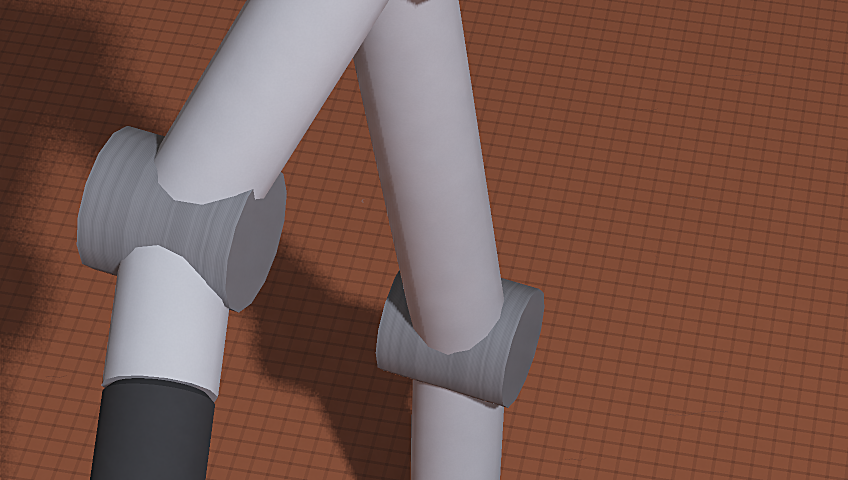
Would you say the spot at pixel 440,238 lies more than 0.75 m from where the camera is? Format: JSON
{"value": true}

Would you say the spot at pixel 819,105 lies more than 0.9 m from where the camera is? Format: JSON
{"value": true}

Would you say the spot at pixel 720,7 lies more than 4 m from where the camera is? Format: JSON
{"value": false}

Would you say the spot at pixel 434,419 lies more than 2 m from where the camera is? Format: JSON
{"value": false}

